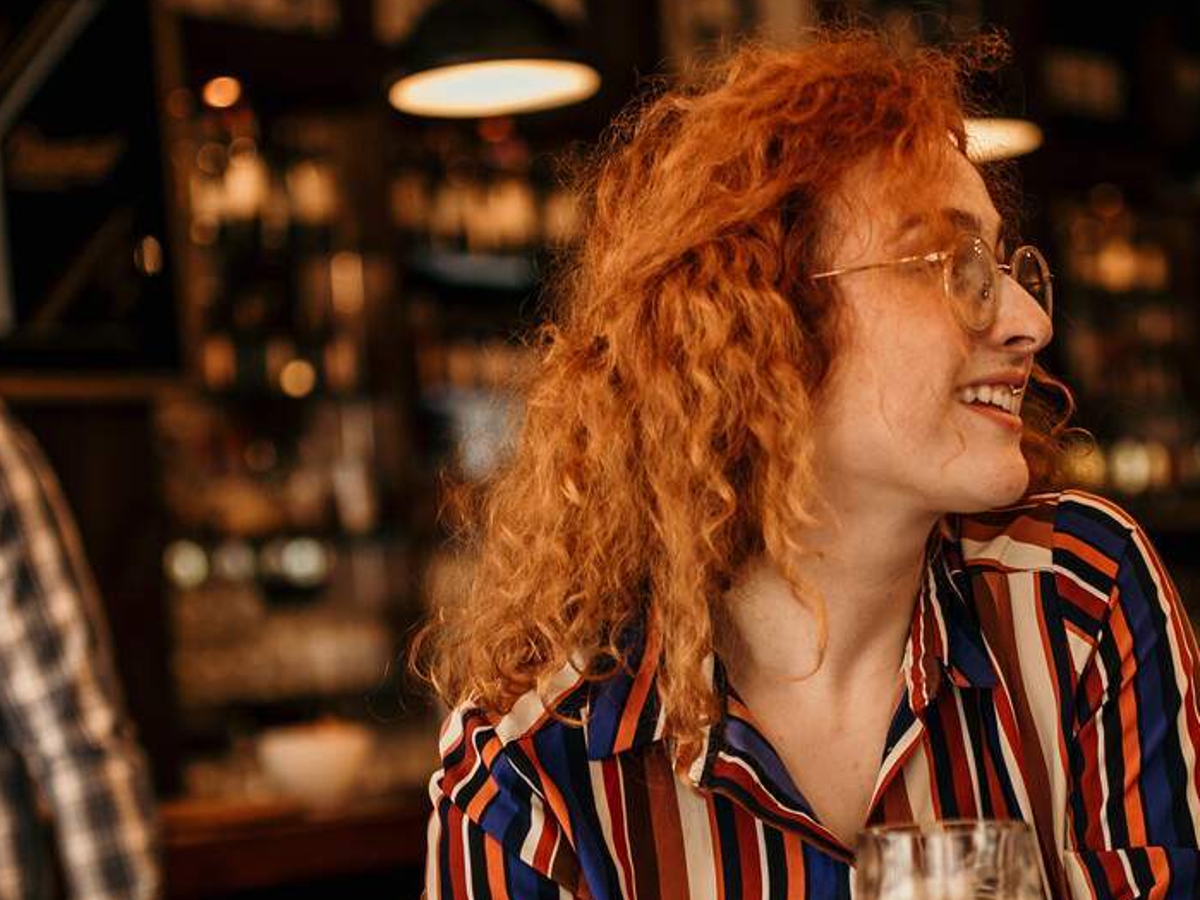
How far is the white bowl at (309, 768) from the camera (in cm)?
435.5
